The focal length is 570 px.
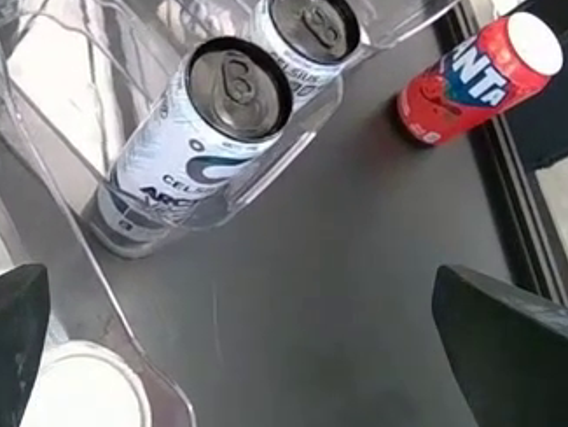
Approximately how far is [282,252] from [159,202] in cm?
15.0

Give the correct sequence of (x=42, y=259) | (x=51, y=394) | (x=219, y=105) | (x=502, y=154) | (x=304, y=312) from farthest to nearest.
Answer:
(x=502, y=154)
(x=304, y=312)
(x=42, y=259)
(x=219, y=105)
(x=51, y=394)

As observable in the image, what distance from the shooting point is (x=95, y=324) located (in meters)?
0.34

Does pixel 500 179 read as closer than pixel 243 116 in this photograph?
No

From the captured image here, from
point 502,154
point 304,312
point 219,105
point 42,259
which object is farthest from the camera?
point 502,154

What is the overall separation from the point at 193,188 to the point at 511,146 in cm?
41.1

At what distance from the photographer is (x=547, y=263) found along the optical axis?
1.876 ft

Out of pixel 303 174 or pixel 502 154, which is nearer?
pixel 303 174

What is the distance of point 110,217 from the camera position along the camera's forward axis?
344mm

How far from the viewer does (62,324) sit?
0.33 meters

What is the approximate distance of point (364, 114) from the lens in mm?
529

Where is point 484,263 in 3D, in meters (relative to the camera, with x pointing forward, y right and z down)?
(0.544, 0.176, 0.044)

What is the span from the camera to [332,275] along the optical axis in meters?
0.45

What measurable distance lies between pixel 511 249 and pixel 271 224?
257 mm

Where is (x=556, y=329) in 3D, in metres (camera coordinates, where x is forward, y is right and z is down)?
(0.084, 0.036, 0.016)

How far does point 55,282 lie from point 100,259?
1.30 inches

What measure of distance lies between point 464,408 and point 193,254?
0.802ft

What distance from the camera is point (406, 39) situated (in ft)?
1.95

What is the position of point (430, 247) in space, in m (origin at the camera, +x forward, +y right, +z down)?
(0.515, 0.123, 0.029)

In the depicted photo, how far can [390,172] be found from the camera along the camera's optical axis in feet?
1.71

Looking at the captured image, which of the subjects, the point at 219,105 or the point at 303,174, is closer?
the point at 219,105

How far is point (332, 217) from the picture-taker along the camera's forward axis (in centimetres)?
47.0

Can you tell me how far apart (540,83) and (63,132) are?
1.177 feet
